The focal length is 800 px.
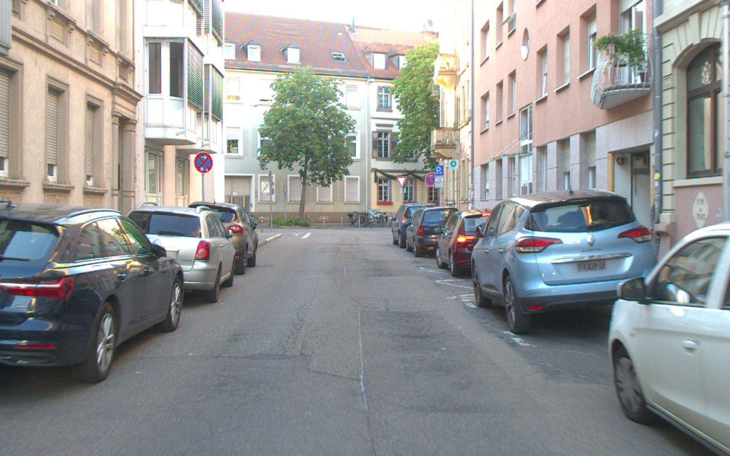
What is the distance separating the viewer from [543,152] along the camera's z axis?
24.2 metres

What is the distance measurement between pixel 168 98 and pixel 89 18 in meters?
5.72

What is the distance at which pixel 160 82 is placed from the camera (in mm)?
26695

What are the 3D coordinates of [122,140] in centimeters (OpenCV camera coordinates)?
(-680, -234, 2233)

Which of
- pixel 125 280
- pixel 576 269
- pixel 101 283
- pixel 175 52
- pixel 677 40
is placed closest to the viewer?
pixel 101 283

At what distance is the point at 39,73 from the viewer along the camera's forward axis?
1558cm

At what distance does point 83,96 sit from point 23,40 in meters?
3.65

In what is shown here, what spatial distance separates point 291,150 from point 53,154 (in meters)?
40.6

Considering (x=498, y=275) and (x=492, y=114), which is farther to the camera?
(x=492, y=114)

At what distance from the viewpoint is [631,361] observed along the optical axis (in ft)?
19.9

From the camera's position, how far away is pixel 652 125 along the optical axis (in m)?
15.3

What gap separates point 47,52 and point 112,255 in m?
9.71

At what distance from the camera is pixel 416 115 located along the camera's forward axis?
62036 millimetres

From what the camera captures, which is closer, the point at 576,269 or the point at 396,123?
the point at 576,269

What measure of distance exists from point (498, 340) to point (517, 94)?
18940 mm

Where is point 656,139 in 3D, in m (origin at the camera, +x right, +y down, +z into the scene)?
(5.46, -1.59, 15.07)

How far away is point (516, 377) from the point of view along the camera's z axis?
7.30 m

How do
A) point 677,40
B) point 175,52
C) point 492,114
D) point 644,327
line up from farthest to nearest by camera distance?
point 492,114, point 175,52, point 677,40, point 644,327

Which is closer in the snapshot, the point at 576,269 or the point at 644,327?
the point at 644,327

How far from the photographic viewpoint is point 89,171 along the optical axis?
735 inches

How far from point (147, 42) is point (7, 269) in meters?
19.1

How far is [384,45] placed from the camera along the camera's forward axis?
2880 inches

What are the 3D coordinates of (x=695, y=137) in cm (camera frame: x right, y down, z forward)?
(589, -154, 1438)
